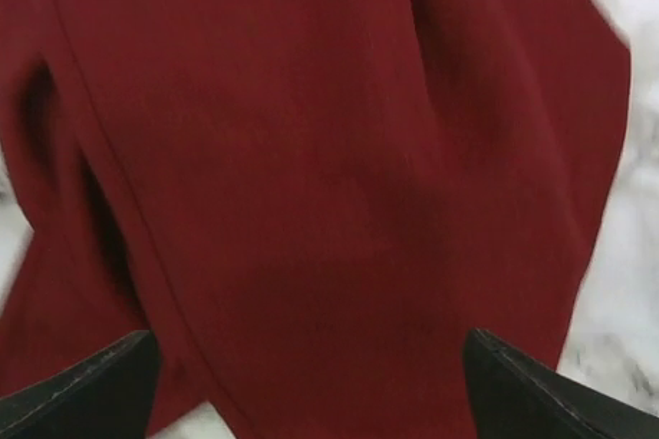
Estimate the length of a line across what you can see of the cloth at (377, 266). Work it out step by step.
Actual size ≈ 22.3 cm
Endpoints: (30, 243), (580, 280)
Apparent size = √((580 - 30)² + (280 - 243)²) = 551 px
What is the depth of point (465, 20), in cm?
19.4
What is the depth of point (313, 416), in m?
0.233
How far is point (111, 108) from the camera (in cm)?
19.8
